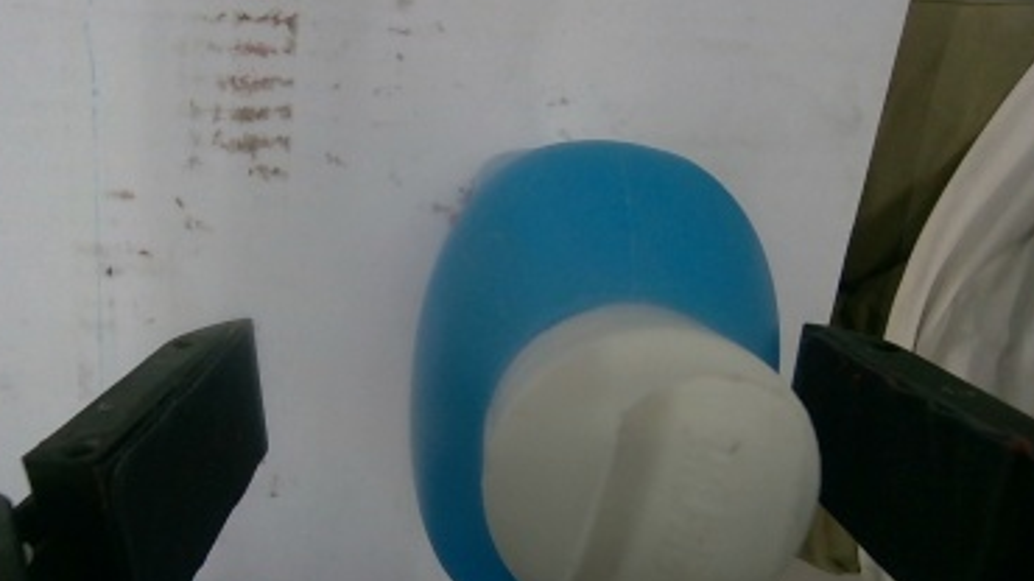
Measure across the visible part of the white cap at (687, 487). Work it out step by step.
Real span ≈ 2.9 cm
Edge pixels: (489, 421), (807, 527)
Span in pixels = √((807 − 489)² + (527 − 421)²) = 335 px
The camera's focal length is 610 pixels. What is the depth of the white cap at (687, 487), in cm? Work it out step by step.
Distance from the camera = focal length × real span ÷ span in pixels = 610 × 2.9 ÷ 335 = 5.3 cm
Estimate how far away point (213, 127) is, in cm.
22.8
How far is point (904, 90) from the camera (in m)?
0.316
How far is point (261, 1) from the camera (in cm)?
21.9
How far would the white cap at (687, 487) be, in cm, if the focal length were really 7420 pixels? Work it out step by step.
Distance from the camera = focal length × real span ÷ span in pixels = 7420 × 2.9 ÷ 335 = 64.2 cm
